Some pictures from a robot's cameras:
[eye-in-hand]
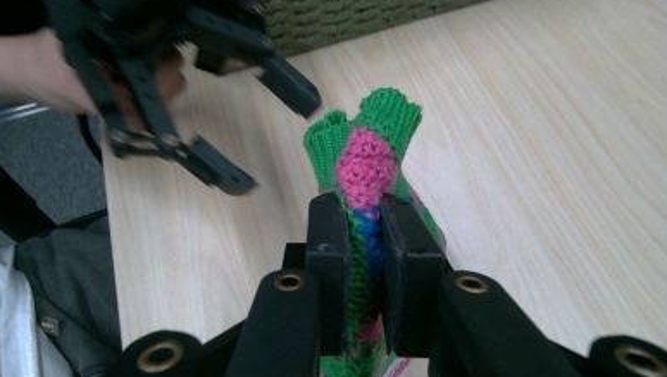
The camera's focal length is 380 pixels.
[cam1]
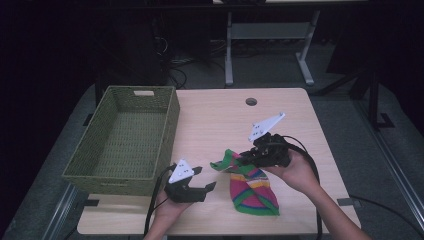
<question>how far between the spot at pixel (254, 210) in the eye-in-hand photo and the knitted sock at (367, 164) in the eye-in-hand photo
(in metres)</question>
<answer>roughly 0.196 m</answer>
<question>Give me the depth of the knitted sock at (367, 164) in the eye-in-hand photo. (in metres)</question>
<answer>It's roughly 0.091 m from the lens.</answer>
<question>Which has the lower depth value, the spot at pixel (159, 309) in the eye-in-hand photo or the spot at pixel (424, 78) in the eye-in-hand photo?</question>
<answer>The spot at pixel (159, 309) in the eye-in-hand photo is in front.</answer>
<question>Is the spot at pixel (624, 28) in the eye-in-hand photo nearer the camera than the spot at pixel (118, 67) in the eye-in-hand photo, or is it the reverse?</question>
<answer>The spot at pixel (118, 67) in the eye-in-hand photo.</answer>
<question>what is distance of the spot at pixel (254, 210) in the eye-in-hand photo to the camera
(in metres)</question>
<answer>Depth: 0.274 m.</answer>
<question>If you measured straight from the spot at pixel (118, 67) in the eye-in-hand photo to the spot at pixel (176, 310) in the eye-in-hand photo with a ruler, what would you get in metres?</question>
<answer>0.153 m or so.</answer>
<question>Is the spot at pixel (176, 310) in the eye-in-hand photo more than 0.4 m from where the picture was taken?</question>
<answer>no</answer>
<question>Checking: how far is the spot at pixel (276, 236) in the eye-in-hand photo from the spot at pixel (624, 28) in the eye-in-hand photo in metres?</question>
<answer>Approximately 0.350 m.</answer>
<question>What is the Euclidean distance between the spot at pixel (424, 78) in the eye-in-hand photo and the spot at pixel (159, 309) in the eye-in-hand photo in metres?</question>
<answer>Around 0.272 m, point to point.</answer>
